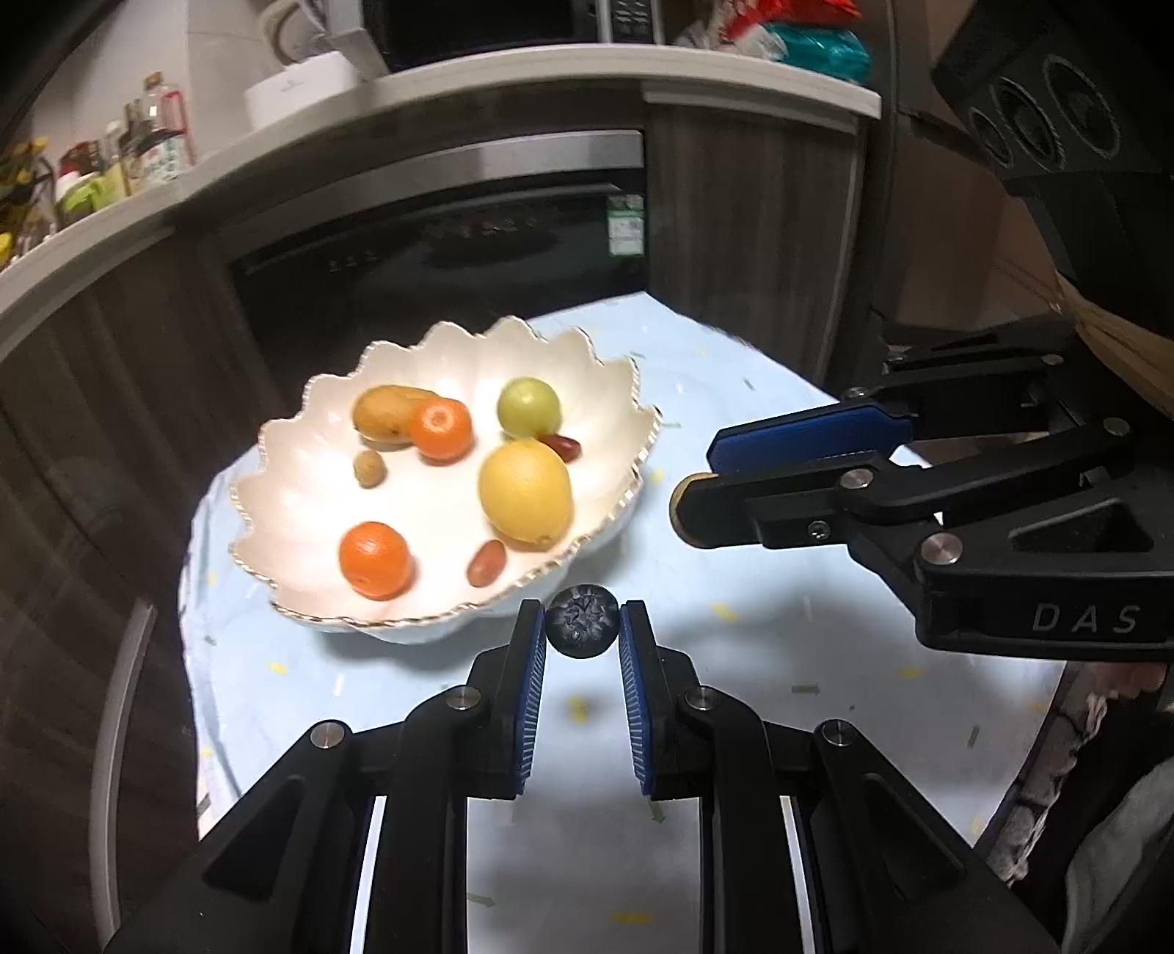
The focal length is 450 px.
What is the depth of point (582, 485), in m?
0.295
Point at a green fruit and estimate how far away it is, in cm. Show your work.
Pixel: (527, 405)
Endpoints: (497, 408), (560, 408)
Apparent span = 560 − 497 = 63 px
Real span ≈ 4.5 cm
Depth = focal length × real span ÷ apparent span = 450 × 4.5 ÷ 63 = 32.1 cm
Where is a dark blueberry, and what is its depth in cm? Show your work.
Pixel: (580, 614)
Endpoints: (582, 584), (582, 657)
Apparent span = 657 − 584 = 73 px
Real span ≈ 2.0 cm
Depth = focal length × real span ÷ apparent span = 450 × 2.0 ÷ 73 = 12.3 cm
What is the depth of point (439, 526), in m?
0.286
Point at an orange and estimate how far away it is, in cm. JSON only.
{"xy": [373, 555], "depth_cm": 22.5}
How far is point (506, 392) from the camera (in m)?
0.312
